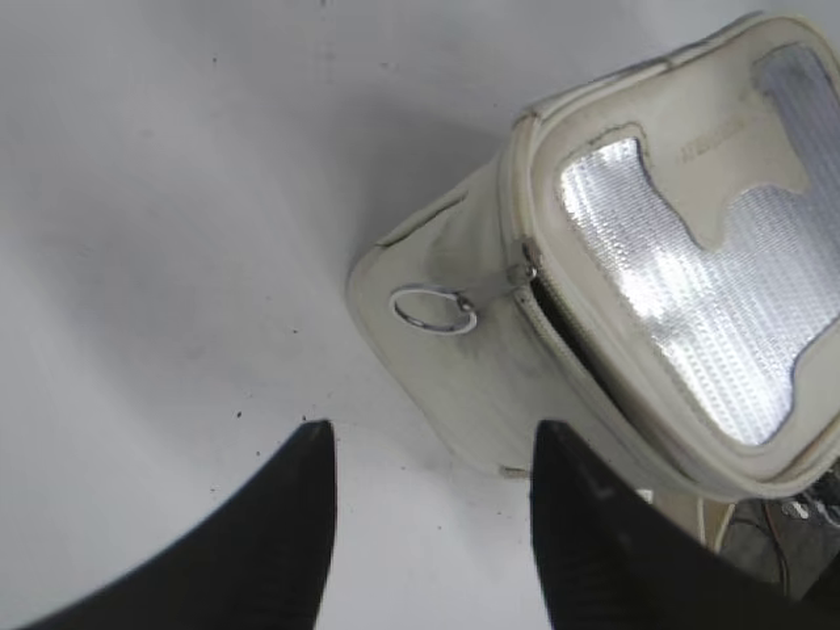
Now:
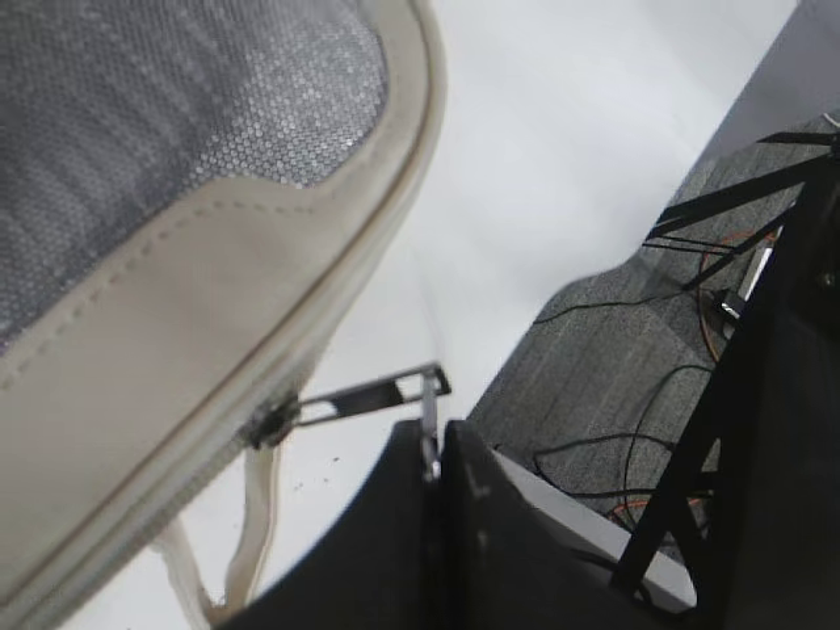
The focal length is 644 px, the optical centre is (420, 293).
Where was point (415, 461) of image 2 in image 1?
on the gripper
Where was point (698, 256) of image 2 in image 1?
hidden
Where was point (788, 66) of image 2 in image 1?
out of view
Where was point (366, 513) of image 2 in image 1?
on the gripper
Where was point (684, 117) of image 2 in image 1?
out of view
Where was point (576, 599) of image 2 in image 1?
on the gripper
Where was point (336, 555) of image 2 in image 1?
on the gripper
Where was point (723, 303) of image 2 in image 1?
hidden
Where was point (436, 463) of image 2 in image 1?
on the gripper
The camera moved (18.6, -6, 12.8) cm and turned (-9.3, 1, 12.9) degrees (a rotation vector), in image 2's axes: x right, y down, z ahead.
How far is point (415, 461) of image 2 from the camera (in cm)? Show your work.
Match in image 1: it moves with the camera, so can't triangulate
Depth ≈ 9.9 cm
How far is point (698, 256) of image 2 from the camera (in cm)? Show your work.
Match in image 1: hidden, so can't triangulate
Depth ≈ 138.9 cm
